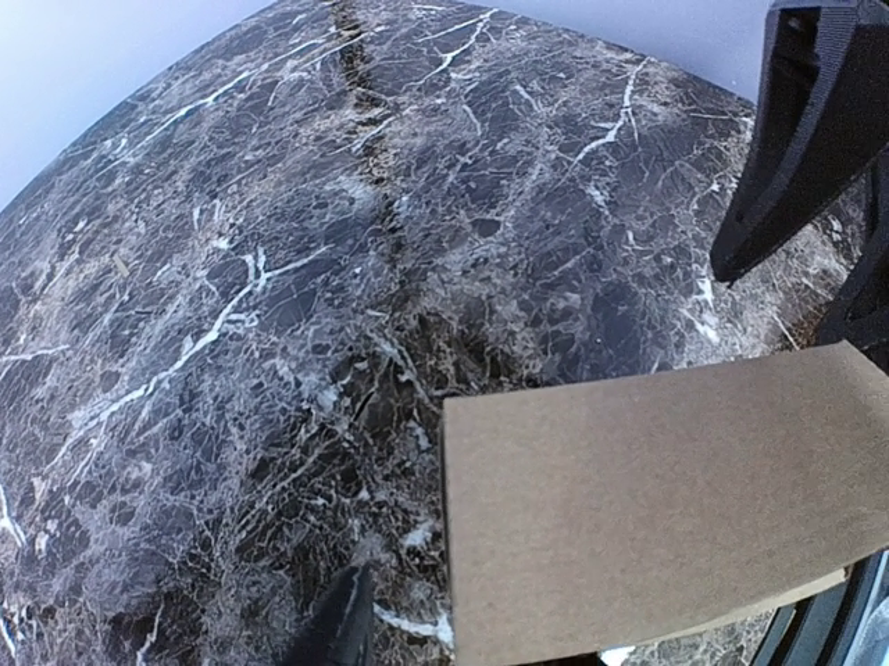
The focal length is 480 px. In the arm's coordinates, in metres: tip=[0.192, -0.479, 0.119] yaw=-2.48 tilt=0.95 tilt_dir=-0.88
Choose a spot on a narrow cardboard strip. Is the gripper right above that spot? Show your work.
Narrow cardboard strip: pixel (628, 512)
Going straight down, the gripper lands at: (444, 587)
Gap right in the image ≈ 0.035 m
Gap up in the image ≈ 0.011 m
Image right, in the arm's axes = (cos(yaw), sin(yaw)) = (cos(-2.48), sin(-2.48)) = (-0.789, -0.614)
Image up, in the arm's axes = (-sin(yaw), cos(yaw)) = (0.614, -0.789)
Move = gap right × image right + gap up × image up = 0.035 × (-0.789, -0.614) + 0.011 × (0.614, -0.789) = (-0.021, -0.030) m
New position = tip + move = (0.192, -0.479) + (-0.021, -0.030) = (0.171, -0.509) m
Distance to move = √((-0.021)² + (-0.030)²) = 0.037 m
Lined up (within 0.02 m)? 0.037 ≥ 0.02, so no
